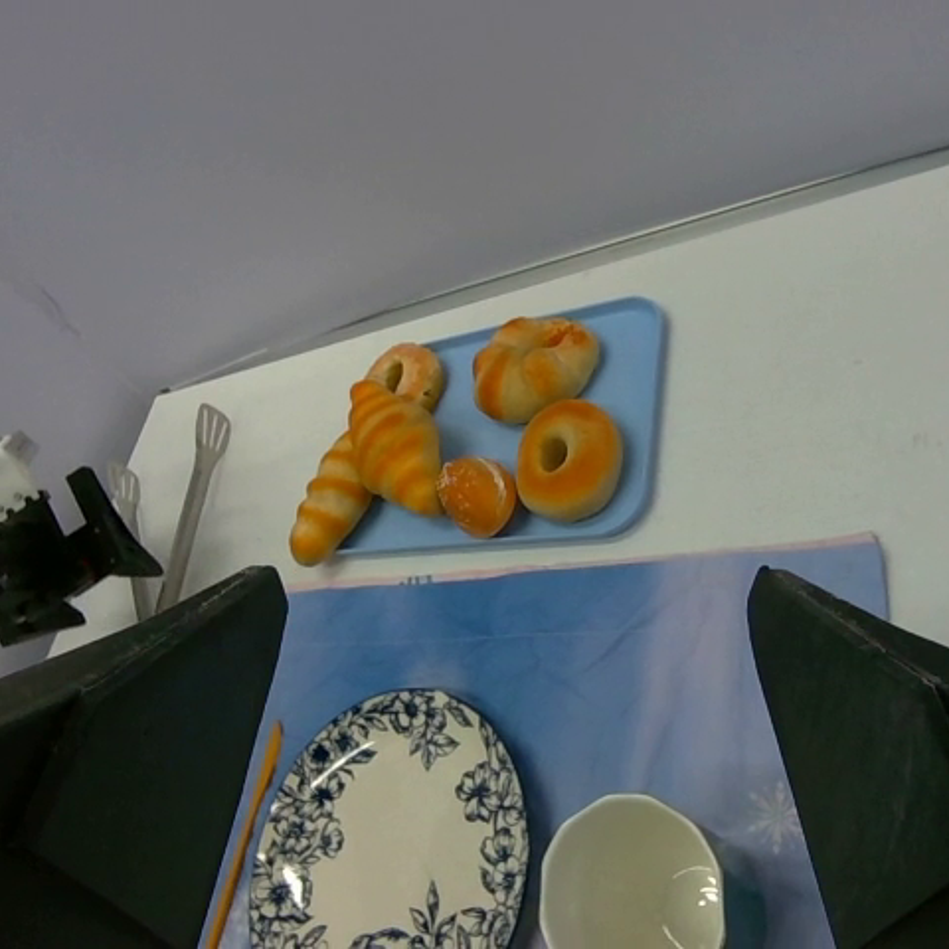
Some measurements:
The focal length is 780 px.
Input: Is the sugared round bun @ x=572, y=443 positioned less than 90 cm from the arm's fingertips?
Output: Yes.
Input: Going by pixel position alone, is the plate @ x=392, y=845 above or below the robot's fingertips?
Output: Below.
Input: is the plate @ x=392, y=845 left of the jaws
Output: Yes.
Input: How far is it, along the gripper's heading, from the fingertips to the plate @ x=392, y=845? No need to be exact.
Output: About 7 cm.
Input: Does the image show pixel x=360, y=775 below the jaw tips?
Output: Yes.
